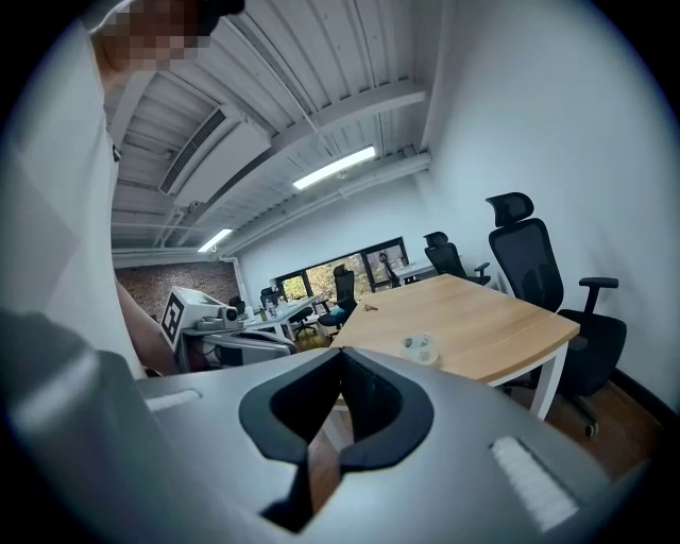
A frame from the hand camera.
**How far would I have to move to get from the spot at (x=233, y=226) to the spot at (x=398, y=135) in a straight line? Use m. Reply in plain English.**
It comes to 3.94 metres.

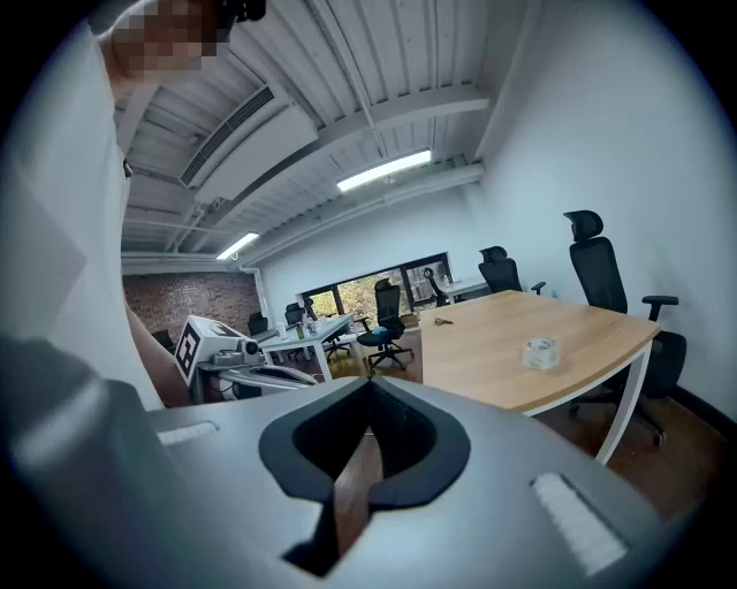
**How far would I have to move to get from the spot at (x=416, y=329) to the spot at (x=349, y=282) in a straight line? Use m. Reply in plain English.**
It comes to 1.65 metres.

